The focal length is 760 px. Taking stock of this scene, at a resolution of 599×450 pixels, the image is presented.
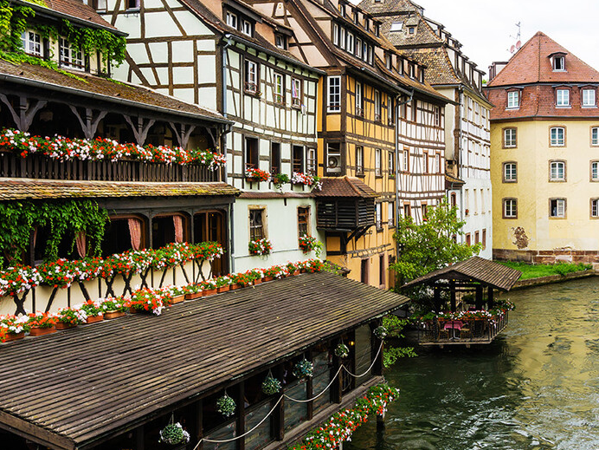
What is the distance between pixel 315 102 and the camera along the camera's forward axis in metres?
25.7

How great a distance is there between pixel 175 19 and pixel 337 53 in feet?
24.1

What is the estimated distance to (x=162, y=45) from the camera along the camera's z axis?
20.5 metres

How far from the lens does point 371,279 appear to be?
29180mm

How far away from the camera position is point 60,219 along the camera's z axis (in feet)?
41.1

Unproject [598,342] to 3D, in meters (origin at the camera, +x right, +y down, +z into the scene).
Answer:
(11.02, 4.31, 27.41)

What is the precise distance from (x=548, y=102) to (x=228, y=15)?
3147 cm

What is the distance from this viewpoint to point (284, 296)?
17427mm

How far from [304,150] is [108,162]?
36.2ft

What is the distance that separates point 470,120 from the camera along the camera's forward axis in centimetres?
4308

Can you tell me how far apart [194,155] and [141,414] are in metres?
8.81

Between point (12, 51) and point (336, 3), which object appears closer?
point (12, 51)

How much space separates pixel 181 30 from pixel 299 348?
10256mm

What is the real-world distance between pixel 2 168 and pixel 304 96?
1391 cm

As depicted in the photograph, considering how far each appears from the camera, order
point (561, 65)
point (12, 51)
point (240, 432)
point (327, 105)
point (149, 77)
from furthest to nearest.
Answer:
point (561, 65)
point (327, 105)
point (149, 77)
point (12, 51)
point (240, 432)

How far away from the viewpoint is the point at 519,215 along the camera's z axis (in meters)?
48.4

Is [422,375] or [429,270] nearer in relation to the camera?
[422,375]

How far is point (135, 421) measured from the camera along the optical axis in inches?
380

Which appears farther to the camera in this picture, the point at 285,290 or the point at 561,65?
the point at 561,65

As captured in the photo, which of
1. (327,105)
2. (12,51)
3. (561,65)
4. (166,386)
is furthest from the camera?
(561,65)

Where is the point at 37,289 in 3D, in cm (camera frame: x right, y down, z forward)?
(-412, 101, 1229)

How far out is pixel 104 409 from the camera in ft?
31.3

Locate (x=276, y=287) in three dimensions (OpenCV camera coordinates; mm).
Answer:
(-539, 1489, 18253)
